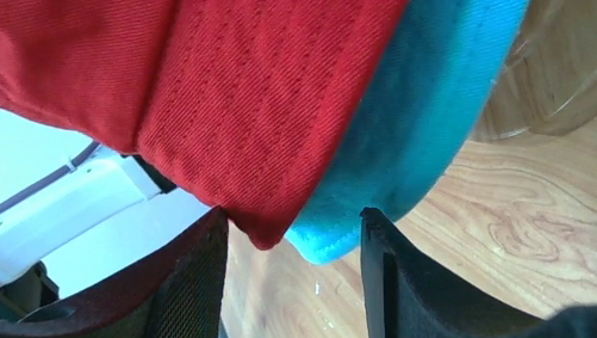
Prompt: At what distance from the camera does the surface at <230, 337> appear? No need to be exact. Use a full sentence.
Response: The camera sees the surface at <230, 337> at a depth of 78 centimetres.

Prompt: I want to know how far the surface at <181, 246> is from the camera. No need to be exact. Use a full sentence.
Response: From where the picture was taken, the surface at <181, 246> is about 11 centimetres away.

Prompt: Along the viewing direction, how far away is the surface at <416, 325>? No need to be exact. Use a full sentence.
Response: The camera's distance to the surface at <416, 325> comes out to 8 centimetres.

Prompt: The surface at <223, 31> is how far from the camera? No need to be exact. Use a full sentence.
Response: The depth of the surface at <223, 31> is 12 centimetres.

